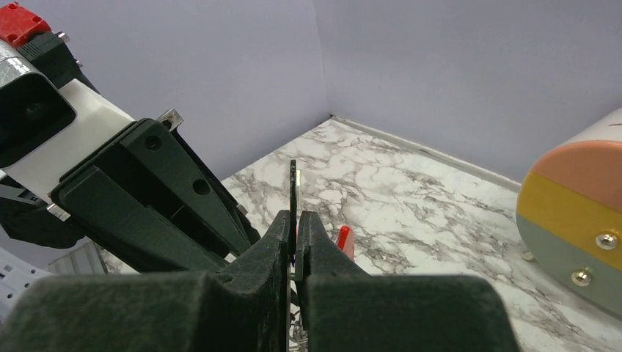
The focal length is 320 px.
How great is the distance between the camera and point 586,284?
422mm

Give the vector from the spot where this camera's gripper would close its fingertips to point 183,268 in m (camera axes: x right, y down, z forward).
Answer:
(-0.055, 0.024, 0.001)

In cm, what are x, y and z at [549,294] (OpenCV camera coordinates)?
(35.5, 17.5, 47.3)

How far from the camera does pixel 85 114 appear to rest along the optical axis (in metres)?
0.153

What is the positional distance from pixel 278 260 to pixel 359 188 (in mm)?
649

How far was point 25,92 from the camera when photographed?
0.127m

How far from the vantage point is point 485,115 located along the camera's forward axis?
64.6 cm

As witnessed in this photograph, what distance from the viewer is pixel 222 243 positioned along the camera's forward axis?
0.164 m

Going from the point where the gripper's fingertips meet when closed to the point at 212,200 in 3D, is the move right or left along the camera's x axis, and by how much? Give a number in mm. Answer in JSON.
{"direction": "left", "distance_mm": 46}

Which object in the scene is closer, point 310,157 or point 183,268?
point 183,268

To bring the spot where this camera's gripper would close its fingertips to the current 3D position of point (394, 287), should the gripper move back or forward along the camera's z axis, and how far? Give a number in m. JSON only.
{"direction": "back", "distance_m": 0.116}

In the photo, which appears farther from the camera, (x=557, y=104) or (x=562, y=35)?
(x=557, y=104)

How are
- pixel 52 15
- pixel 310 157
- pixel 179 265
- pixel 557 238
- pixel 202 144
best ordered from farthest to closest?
1. pixel 310 157
2. pixel 202 144
3. pixel 52 15
4. pixel 557 238
5. pixel 179 265

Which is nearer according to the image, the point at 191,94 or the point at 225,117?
the point at 191,94

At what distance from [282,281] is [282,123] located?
882mm

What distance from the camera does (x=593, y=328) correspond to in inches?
16.93

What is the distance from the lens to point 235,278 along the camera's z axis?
73 millimetres

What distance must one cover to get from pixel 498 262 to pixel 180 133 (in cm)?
70.7

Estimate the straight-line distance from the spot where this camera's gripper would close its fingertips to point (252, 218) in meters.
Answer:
0.570

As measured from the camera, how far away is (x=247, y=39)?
2.533 ft

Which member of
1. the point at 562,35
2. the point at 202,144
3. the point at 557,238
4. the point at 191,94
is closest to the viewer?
the point at 557,238

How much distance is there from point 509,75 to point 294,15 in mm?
540

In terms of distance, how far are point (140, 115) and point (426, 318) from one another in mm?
767

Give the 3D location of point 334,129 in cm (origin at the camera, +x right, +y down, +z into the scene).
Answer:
(6.4, -14.6, 95.1)

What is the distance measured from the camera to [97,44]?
1.919ft

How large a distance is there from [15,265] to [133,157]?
1.280 feet

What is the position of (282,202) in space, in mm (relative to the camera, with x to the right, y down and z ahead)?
(-71, 54, 727)
